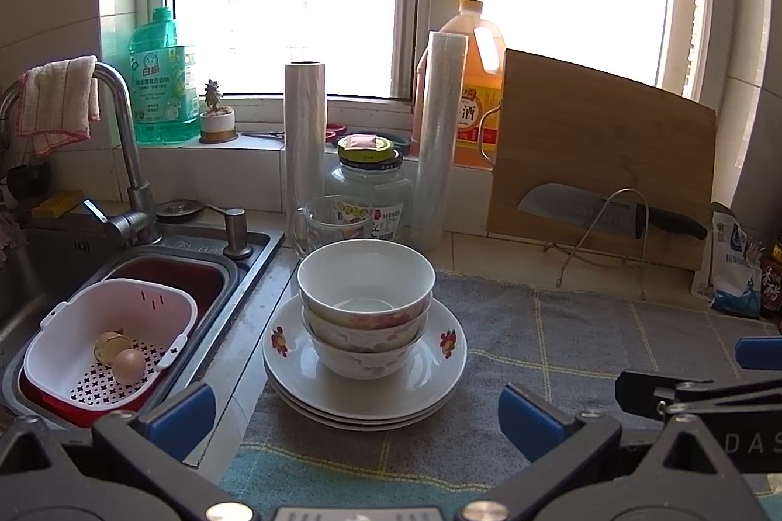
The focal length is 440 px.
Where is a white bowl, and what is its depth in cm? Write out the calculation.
Position in the image: (360, 282)
Endpoints: (298, 281), (432, 287)
Apparent size = √((432 − 298)² + (287 − 281)²) = 134 px
True size ≈ 10.8 cm
Distance = focal length × true size ÷ apparent size = 440 × 10.8 ÷ 134 = 35.5 cm
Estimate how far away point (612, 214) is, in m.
0.505
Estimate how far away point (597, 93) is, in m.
0.484
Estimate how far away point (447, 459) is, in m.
0.329
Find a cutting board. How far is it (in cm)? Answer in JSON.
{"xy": [601, 132], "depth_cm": 49.4}
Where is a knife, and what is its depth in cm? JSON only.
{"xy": [565, 203], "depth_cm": 51.5}
